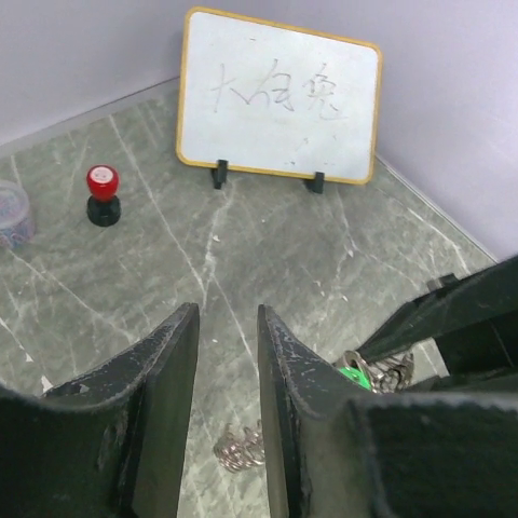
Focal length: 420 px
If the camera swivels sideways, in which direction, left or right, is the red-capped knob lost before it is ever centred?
right
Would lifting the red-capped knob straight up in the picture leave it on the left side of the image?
yes
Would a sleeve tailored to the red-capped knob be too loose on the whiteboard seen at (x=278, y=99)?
no
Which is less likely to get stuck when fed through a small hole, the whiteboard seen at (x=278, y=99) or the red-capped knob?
the red-capped knob
